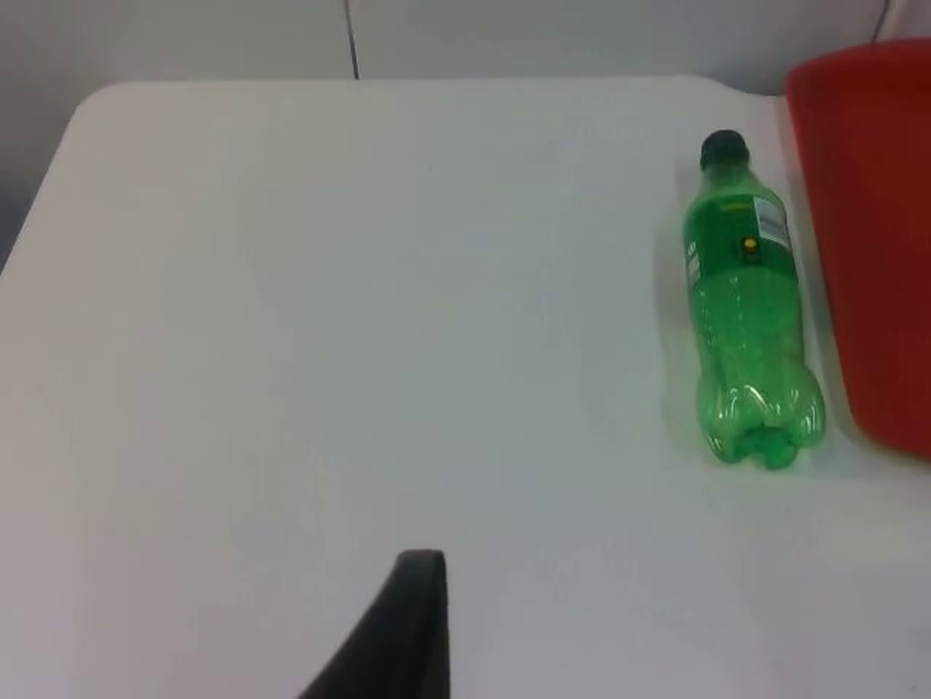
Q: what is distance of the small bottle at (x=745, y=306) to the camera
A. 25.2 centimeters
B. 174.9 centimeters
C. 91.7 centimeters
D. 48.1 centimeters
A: D. 48.1 centimeters
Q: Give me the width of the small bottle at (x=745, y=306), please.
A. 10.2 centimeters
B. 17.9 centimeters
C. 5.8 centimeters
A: C. 5.8 centimeters
